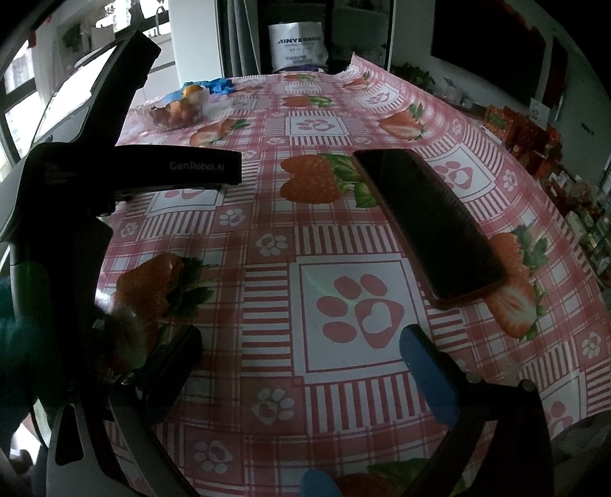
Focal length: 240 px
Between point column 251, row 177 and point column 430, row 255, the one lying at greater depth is point column 251, row 177.
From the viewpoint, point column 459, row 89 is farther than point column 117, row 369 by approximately 126.4 cm.
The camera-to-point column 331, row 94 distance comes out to 36.9 cm.
